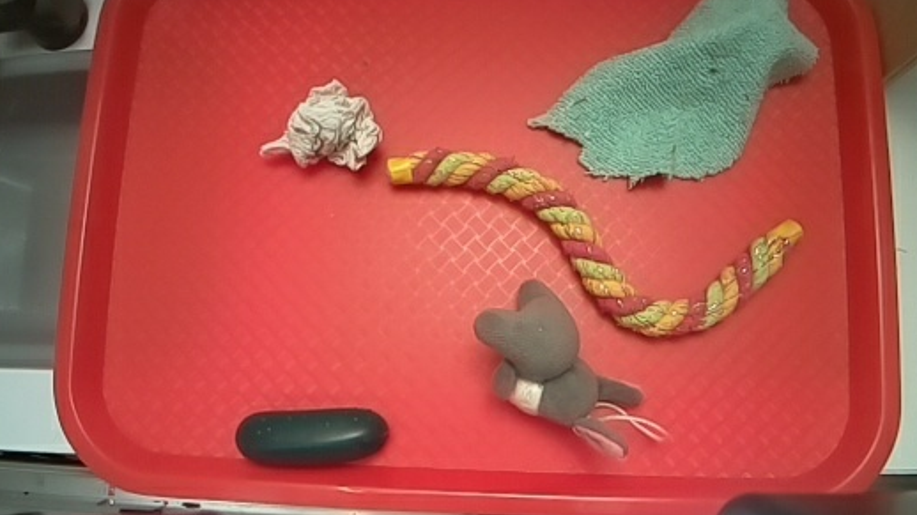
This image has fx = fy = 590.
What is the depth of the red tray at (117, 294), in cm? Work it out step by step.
Actual size ≈ 38.5 cm
Edges: (74, 198), (889, 234)
Size in the image = √((889 − 74)² + (234 − 198)²) = 816 px
Depth = focal length × actual size ÷ size in the image = 590 × 38.5 ÷ 816 = 27.8 cm
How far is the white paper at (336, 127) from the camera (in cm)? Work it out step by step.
Actual size ≈ 4.3 cm
Edges: (302, 167), (363, 98)
Size in the image = √((363 − 302)² + (167 − 98)²) = 92 px
Depth = focal length × actual size ÷ size in the image = 590 × 4.3 ÷ 92 = 27.6 cm
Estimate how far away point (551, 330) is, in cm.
23.6
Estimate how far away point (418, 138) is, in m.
0.281
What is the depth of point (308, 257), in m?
0.279
